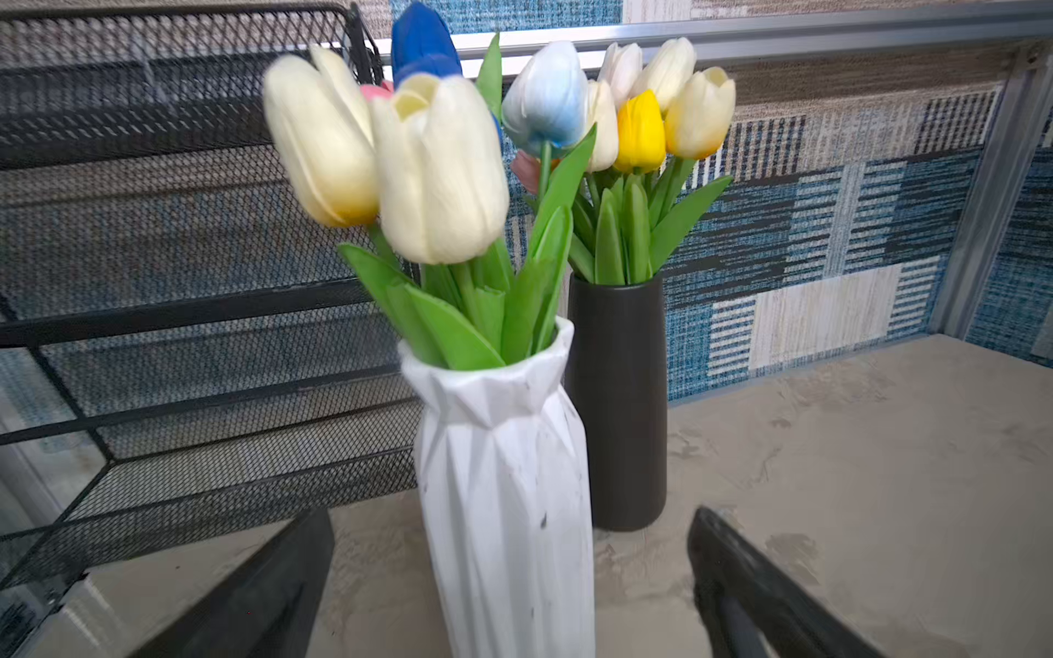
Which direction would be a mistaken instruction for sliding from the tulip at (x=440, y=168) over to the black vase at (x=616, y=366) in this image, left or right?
Left.
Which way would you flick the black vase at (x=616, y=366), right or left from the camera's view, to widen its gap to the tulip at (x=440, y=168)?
Right.
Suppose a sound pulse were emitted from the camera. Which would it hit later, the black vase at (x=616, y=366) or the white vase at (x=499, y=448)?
The black vase.
